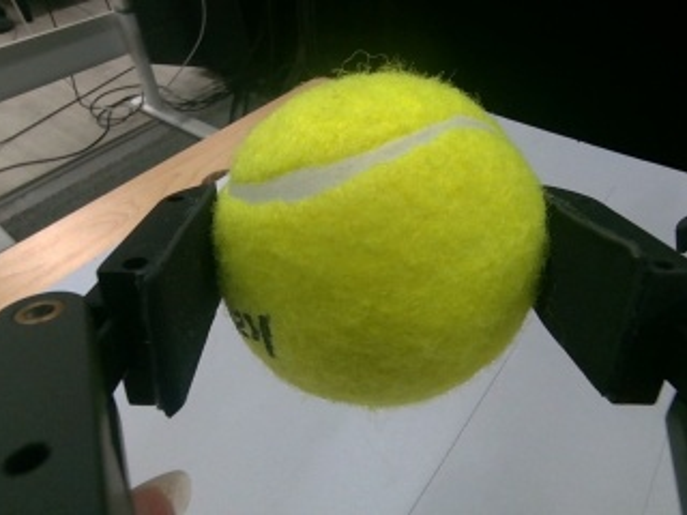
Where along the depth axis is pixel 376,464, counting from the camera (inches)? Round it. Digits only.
10

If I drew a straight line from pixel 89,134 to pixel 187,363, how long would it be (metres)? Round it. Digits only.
2.14

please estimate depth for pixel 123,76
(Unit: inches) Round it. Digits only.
91

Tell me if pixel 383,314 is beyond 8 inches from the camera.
No

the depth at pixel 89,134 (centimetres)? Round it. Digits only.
190

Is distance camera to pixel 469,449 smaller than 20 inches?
Yes

